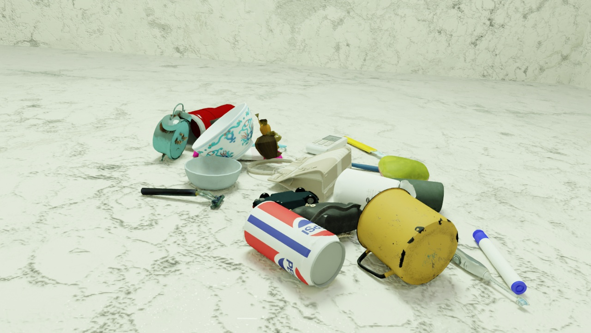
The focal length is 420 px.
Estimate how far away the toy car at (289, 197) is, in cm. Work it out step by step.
Edge pixels: (252, 205), (316, 195)
Physical size parallel to the image plane ≈ 10.9 cm
Size in pixels = √((316 - 252)² + (205 - 195)²) = 65 px
Distance from the camera = focal length · physical size / size in pixels = 420 · 10.9 / 65 = 70.4 cm
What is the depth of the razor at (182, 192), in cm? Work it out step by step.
Edge pixels: (141, 187), (221, 203)
Physical size parallel to the image plane ≈ 13.9 cm
Size in pixels = √((221 - 141)² + (203 - 187)²) = 82 px
Distance from the camera = focal length · physical size / size in pixels = 420 · 13.9 / 82 = 71.2 cm
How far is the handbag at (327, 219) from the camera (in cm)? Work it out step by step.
Edge pixels: (292, 210), (360, 213)
Physical size parallel to the image plane ≈ 10.4 cm
Size in pixels = √((360 - 292)² + (213 - 210)²) = 68 px
Distance from the camera = focal length · physical size / size in pixels = 420 · 10.4 / 68 = 64.2 cm
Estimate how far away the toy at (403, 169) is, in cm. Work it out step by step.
Edge pixels: (377, 166), (427, 169)
Physical size parallel to the image plane ≈ 10.4 cm
Size in pixels = √((427 - 377)² + (169 - 166)²) = 50 px
Distance from the camera = focal length · physical size / size in pixels = 420 · 10.4 / 50 = 87.4 cm
